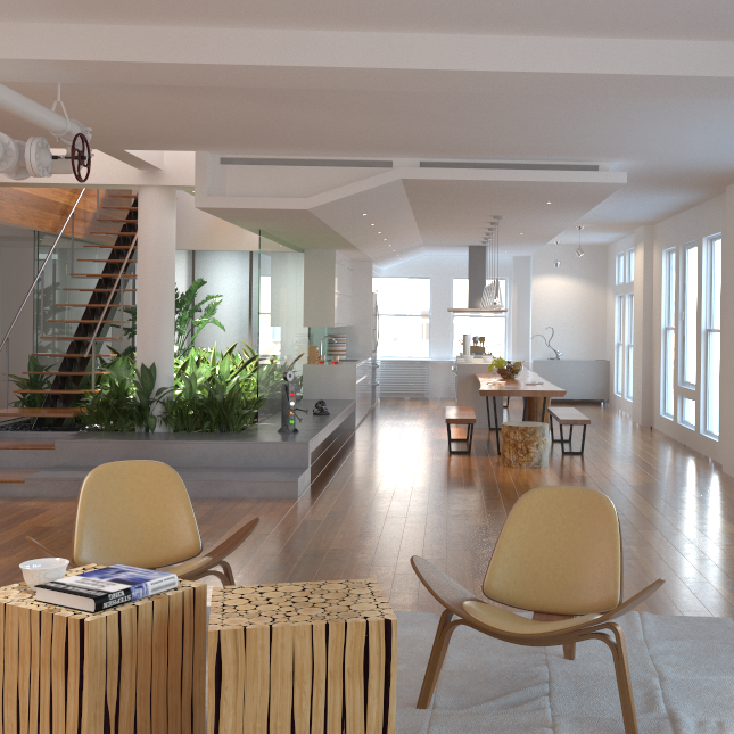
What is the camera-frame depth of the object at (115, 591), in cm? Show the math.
Edge pixels: (48, 603), (167, 572)
Real size parallel to the image plane ≈ 39.8 cm
Size in the image = sqrt((167 - 48)^2 + (603 - 572)^2) = 123 px
Focal length ≈ 1010 px
Depth = focal length * real size / size in the image = 1010 * 39.8 / 123 = 326.8 cm
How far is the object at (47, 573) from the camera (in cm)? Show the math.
Edge pixels: (23, 576), (69, 561)
Real size parallel to the image plane ≈ 16.0 cm
Size in the image = sqrt((69 - 23)^2 + (576 - 561)^2) = 48 px
Depth = focal length * real size / size in the image = 1010 * 16.0 / 48 = 336.7 cm
